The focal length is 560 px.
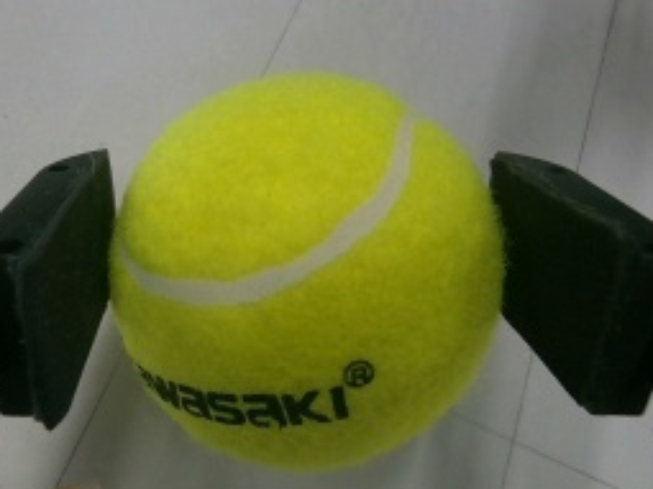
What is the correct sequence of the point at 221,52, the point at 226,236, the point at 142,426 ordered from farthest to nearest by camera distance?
the point at 221,52
the point at 142,426
the point at 226,236

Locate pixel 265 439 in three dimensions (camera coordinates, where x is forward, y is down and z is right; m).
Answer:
(0.073, 0.026, -0.008)

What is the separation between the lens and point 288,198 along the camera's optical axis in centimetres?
6.6

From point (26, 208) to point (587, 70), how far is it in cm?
17.3

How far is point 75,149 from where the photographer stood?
0.422 feet

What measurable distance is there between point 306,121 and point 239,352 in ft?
0.100

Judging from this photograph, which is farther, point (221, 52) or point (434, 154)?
point (221, 52)

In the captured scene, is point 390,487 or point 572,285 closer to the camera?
point 572,285

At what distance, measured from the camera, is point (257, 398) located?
6.8cm

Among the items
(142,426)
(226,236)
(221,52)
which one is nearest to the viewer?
(226,236)

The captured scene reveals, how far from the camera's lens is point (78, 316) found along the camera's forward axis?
8.2 cm

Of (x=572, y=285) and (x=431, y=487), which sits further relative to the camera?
(x=431, y=487)

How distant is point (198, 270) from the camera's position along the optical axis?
0.067 metres

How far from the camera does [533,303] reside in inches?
3.71

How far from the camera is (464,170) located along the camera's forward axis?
0.081 meters

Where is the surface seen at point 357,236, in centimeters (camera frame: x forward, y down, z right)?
(6.6, -0.1, 0.3)

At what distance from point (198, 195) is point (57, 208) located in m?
0.025

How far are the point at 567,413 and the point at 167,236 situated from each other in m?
0.119

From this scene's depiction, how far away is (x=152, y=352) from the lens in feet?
0.240

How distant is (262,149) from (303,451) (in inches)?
1.58

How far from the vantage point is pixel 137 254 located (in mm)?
73

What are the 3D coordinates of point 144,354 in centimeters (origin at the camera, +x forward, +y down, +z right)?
(7.5, 1.5, -2.5)

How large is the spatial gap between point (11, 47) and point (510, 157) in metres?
0.121
